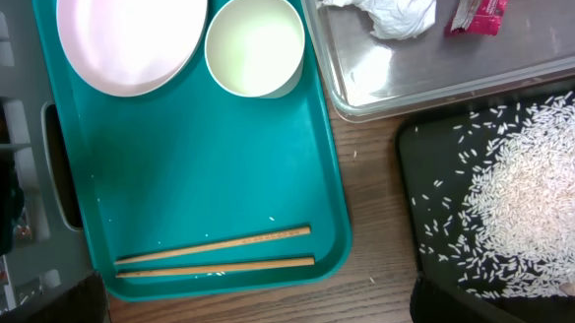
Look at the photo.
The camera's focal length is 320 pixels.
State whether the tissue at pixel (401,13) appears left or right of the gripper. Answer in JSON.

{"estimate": "right"}

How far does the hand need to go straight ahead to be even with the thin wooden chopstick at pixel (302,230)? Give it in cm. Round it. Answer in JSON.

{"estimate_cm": 20}

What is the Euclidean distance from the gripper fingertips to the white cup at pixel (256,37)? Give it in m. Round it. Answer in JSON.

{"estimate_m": 0.20}

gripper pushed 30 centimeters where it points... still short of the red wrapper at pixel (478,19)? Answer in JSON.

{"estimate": false}

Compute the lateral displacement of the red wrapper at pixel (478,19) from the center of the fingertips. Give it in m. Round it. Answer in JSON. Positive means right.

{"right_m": 0.16}

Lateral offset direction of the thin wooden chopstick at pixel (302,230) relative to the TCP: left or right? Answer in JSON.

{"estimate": "right"}

